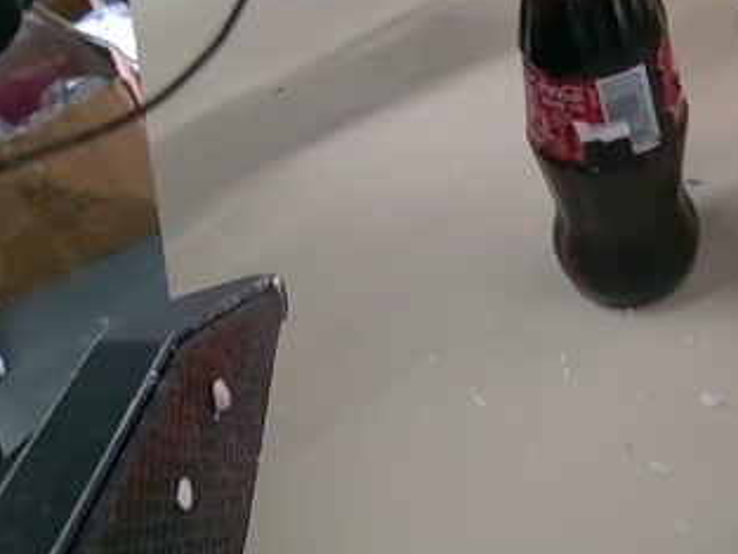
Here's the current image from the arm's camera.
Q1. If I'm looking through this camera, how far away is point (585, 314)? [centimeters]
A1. 35 cm

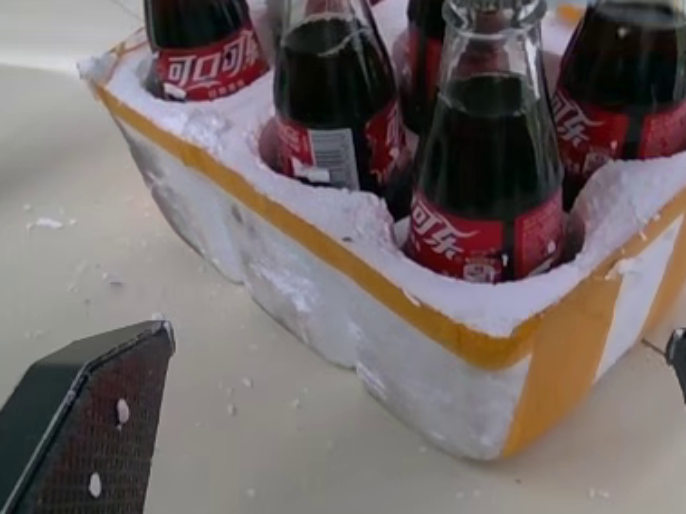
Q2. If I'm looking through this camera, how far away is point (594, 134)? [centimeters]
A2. 26 cm

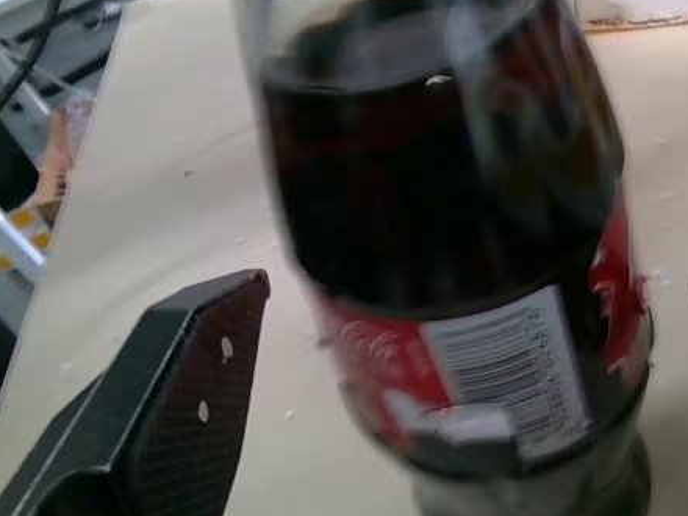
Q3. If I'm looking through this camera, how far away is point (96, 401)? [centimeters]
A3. 7 cm

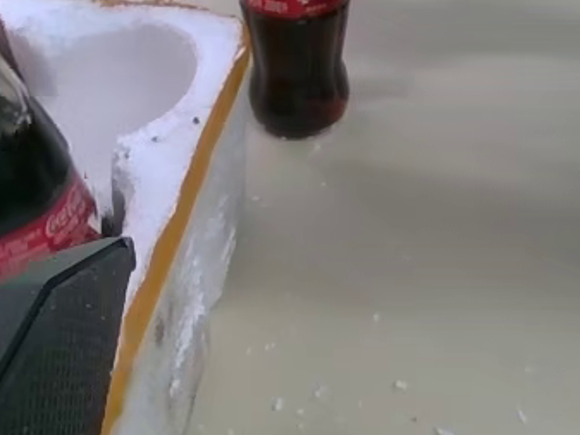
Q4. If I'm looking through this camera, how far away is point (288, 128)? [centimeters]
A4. 36 cm

